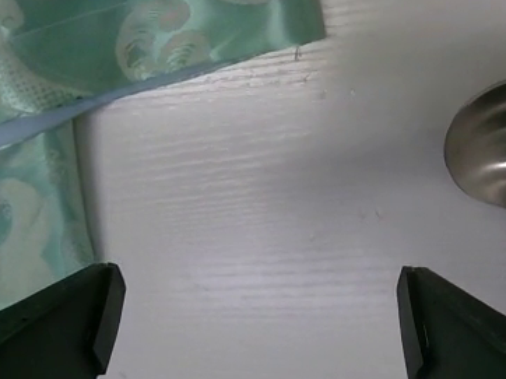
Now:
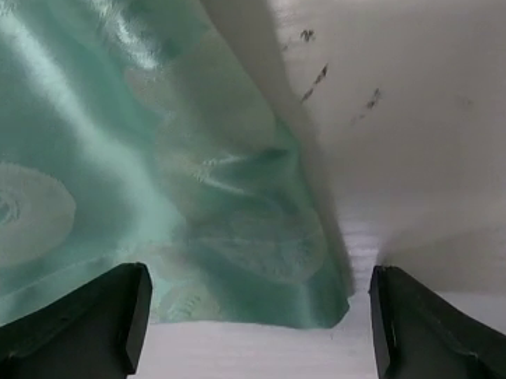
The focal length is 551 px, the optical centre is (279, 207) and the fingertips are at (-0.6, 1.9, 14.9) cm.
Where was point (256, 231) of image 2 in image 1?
out of view
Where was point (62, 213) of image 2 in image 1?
out of view
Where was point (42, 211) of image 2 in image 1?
out of view
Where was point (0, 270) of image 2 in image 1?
[27, 2]
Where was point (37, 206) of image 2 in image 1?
out of view
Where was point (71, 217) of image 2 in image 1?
out of view
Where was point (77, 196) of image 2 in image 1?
out of view
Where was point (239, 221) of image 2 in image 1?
out of view
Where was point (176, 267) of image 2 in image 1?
[176, 17]
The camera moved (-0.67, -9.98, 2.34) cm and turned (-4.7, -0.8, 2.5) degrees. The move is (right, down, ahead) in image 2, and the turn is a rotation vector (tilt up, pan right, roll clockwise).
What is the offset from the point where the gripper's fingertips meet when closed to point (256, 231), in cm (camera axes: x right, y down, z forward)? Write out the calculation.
Match in image 1: out of view, so can't triangulate
Depth by eye ~ 14.6 cm
Right of the camera = (x - centre x) * depth / focal length = (256 - 279) * 14.6 / 551 = -0.6 cm
Down from the camera = (y - centre y) * depth / focal length = (231 - 207) * 14.6 / 551 = 0.6 cm
From the fingertips = (right, down, depth) - fingertips = (-0.6, 0.6, 14.6) - (-0.6, 1.9, 14.9) = (0.0, -1.3, -0.3) cm
Between the fingers? maybe
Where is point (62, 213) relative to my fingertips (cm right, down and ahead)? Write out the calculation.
Match in image 1: out of view, so can't triangulate
Depth by eye ~ 15.3 cm
Right of the camera = (x - centre x) * depth / focal length = (62 - 279) * 15.3 / 551 = -6.0 cm
Down from the camera = (y - centre y) * depth / focal length = (213 - 207) * 15.3 / 551 = 0.2 cm
From the fingertips = (right, down, depth) - fingertips = (-6.0, 0.2, 15.3) - (-0.6, 1.9, 14.9) = (-5.4, -1.7, 0.4) cm
Between the fingers? no
